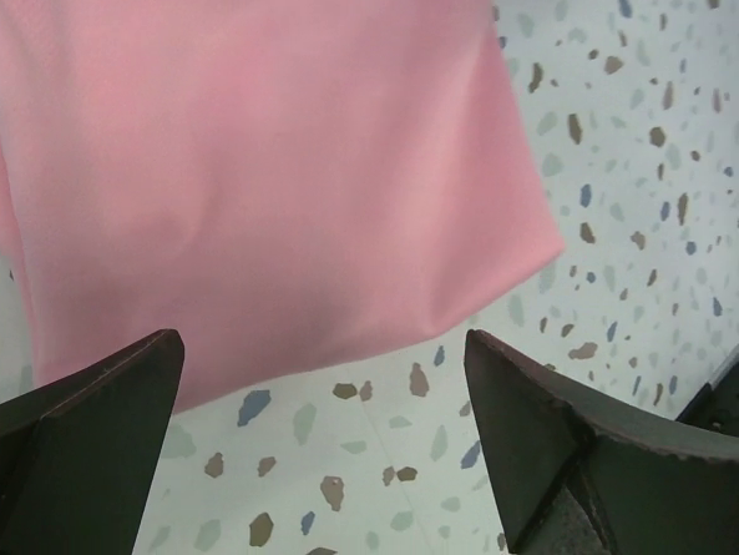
Prompt: Does the pink cloth near (263, 156) lie closer than 100 millimeters to the tips of the claw? True or false?
Response: true

